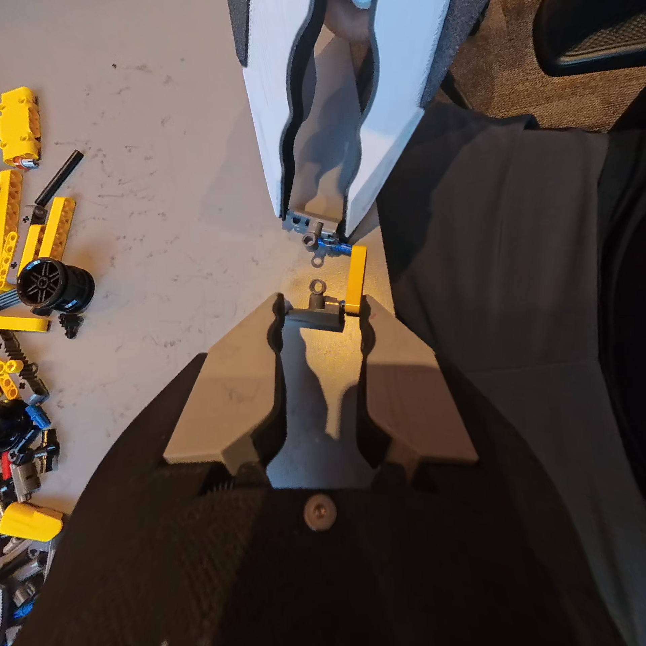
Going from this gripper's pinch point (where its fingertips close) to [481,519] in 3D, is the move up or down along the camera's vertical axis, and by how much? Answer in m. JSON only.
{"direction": "down", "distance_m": 0.053}

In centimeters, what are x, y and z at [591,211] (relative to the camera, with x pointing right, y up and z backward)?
(21.3, 8.8, -21.5)

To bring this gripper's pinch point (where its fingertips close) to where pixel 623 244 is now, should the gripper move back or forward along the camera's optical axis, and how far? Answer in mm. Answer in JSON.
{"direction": "forward", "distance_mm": 47}

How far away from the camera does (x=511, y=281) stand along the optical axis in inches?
8.74

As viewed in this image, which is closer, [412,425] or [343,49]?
[412,425]

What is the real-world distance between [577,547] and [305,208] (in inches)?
6.81

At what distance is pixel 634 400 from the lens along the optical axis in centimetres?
18.2

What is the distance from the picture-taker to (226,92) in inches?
7.35

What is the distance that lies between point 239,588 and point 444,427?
0.054 metres

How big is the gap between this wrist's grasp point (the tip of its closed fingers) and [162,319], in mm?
102

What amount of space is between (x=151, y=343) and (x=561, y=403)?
0.287 m

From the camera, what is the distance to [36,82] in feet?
0.685

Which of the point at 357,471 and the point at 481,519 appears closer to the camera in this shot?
the point at 481,519

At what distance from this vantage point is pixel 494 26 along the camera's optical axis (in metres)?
0.911

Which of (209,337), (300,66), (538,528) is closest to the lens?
(538,528)

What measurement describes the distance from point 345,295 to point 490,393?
0.499ft

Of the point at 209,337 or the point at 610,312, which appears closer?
the point at 209,337

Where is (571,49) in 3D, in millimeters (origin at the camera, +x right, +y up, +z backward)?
(186, 204, -202)

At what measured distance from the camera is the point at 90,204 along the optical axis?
0.614 feet

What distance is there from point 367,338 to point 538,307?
0.187 meters

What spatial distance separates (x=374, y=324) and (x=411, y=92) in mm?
92

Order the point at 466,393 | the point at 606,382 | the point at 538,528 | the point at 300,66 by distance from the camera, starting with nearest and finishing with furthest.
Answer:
the point at 538,528 < the point at 466,393 < the point at 300,66 < the point at 606,382

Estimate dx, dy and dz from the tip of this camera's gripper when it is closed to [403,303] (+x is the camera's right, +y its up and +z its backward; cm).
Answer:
(7.8, 0.3, -10.8)

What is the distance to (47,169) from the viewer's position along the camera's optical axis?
0.642ft

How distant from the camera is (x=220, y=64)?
0.191 metres

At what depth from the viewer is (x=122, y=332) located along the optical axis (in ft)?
0.559

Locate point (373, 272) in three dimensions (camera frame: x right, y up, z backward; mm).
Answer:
(29, 30, -157)
